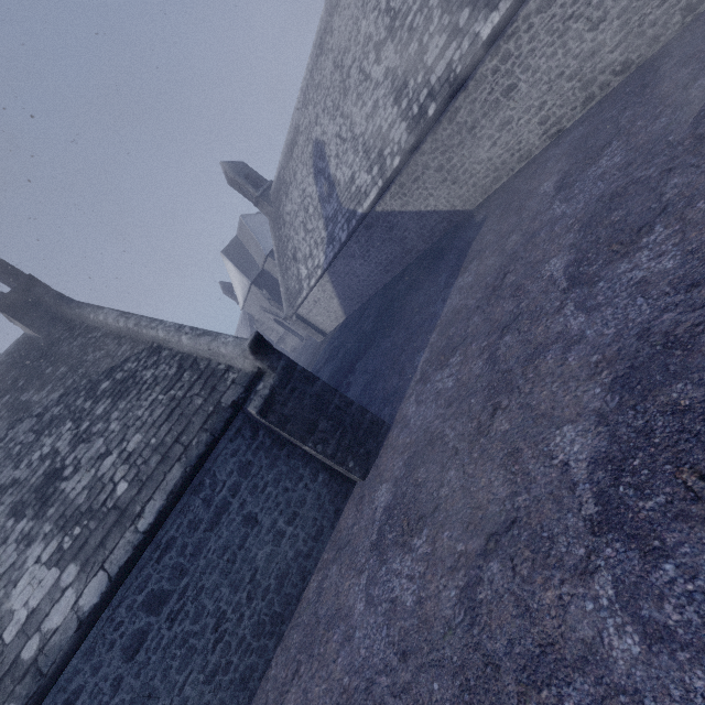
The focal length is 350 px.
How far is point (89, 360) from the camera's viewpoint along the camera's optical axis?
866 centimetres

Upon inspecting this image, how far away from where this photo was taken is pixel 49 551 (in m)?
5.80

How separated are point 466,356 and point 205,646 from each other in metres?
6.34

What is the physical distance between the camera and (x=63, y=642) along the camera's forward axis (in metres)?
4.82

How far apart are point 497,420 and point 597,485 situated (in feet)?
5.30

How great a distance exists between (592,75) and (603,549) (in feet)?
32.6

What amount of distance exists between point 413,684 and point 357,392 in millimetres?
7541

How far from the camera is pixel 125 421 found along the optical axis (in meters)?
7.02

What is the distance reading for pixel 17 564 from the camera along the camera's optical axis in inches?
230

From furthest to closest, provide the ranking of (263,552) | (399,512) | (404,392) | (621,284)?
(404,392)
(263,552)
(399,512)
(621,284)

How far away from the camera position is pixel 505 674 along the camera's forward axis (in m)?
2.79

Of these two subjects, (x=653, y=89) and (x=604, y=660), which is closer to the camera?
(x=604, y=660)

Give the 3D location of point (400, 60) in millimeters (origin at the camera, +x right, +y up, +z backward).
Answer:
(1485, 9062, -10922)

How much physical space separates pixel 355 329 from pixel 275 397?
10960 mm

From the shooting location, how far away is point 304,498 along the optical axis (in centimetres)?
662

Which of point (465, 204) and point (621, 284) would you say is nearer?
point (621, 284)

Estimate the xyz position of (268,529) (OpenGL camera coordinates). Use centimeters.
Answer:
(-150, -314, -626)

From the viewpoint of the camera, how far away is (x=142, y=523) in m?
5.50

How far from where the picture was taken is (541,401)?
4.17 metres

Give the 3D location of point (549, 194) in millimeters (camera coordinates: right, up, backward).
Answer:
(4155, 3341, -7449)

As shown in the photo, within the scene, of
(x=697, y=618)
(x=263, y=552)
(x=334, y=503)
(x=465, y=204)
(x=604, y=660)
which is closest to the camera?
(x=697, y=618)

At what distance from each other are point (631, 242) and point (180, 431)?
24.6 ft

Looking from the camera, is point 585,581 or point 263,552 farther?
point 263,552
